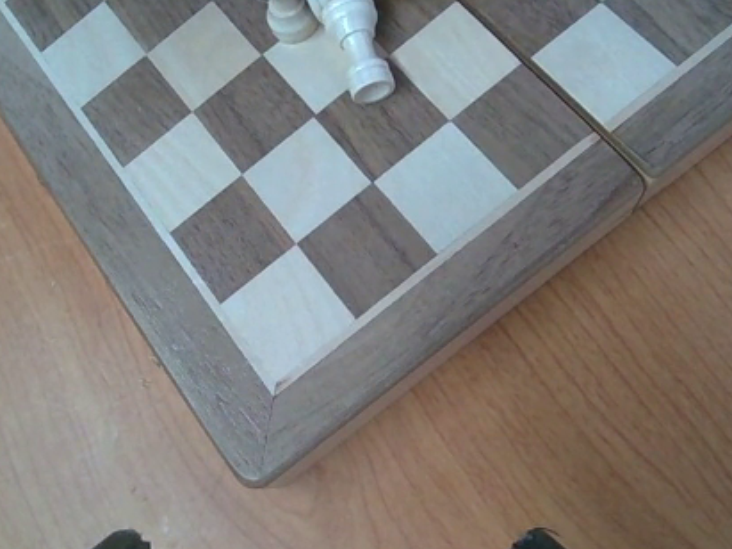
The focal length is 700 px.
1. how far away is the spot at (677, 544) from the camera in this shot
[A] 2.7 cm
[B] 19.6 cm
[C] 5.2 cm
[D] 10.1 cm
B
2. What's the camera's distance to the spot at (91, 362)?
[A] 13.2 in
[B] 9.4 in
B
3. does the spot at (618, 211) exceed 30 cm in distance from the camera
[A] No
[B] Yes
A
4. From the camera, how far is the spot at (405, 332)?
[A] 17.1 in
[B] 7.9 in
B
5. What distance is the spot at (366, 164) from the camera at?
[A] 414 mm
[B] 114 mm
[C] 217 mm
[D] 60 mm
C
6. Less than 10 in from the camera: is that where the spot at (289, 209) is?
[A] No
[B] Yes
B
